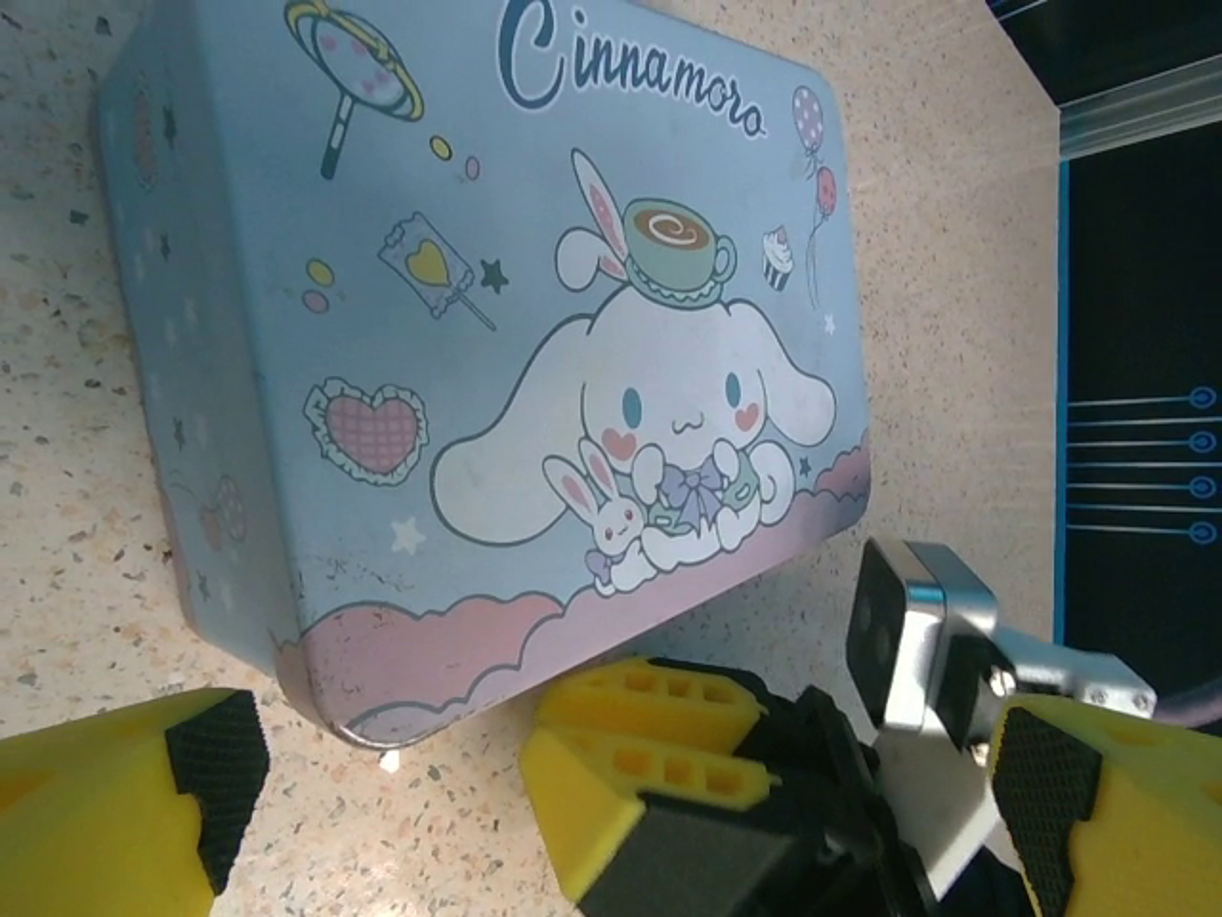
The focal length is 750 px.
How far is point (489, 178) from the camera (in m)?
0.13
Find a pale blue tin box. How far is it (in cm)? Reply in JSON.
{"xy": [489, 287], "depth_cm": 12.8}
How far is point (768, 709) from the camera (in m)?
0.22
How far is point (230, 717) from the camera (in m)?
0.09
